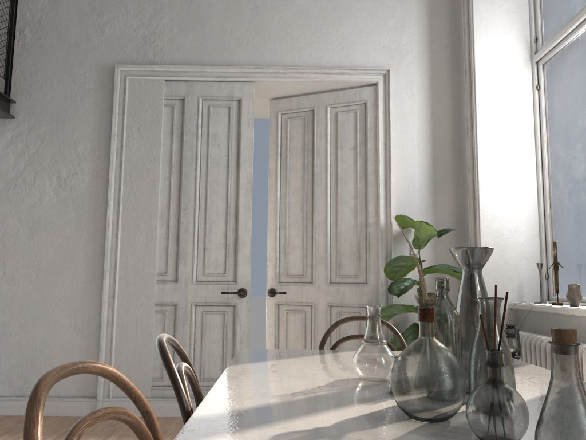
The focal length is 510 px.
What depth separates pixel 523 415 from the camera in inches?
34.5

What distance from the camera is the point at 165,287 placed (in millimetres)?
4224

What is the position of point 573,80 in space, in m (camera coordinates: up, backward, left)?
(1.01, -3.57, -1.97)

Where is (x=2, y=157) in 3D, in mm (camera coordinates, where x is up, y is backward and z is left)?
(566, -4322, 2474)

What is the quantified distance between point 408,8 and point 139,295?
342cm

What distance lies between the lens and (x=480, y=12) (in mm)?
4130

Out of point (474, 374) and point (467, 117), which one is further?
point (467, 117)

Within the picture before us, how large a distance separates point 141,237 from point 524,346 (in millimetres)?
3027

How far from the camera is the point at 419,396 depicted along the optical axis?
40.1 inches

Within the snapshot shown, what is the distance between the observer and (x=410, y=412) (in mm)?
1044

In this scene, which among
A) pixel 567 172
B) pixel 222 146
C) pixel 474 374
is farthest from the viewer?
pixel 222 146

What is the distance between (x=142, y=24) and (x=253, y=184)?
40.7 meters

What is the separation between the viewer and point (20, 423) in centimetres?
381

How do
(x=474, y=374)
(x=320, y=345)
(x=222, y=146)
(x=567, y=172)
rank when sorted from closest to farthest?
(x=474, y=374) < (x=320, y=345) < (x=567, y=172) < (x=222, y=146)

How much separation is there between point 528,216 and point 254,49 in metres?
2.67

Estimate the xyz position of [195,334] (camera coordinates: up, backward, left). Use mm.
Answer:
(-913, -4198, 807)

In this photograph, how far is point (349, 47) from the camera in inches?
176

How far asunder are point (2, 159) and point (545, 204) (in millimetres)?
4452

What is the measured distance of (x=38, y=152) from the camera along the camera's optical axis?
170 inches

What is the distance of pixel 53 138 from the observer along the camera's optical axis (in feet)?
14.3

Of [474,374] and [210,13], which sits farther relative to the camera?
[210,13]

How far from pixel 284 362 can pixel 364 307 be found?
8.32 ft
